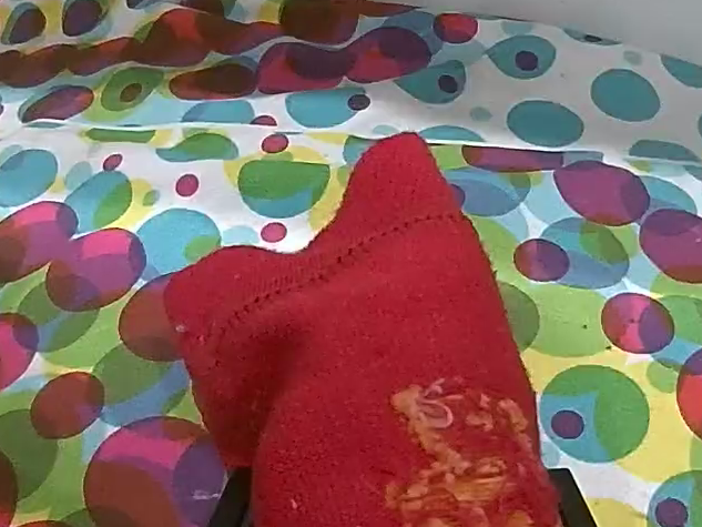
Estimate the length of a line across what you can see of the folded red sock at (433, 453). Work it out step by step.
Real span ≈ 4.0 cm
Edges: (250, 508), (536, 423)
Apparent span = sqrt((536 - 250)^2 + (508 - 423)^2) = 298 px
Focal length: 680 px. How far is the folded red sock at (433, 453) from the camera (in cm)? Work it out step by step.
Depth = focal length * real span / apparent span = 680 * 4.0 / 298 = 9.1 cm
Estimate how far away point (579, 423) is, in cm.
13.9
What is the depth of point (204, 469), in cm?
13.2
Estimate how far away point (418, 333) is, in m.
0.09
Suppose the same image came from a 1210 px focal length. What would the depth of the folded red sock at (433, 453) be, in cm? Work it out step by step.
Depth = focal length * real span / apparent span = 1210 * 4.0 / 298 = 16.2 cm
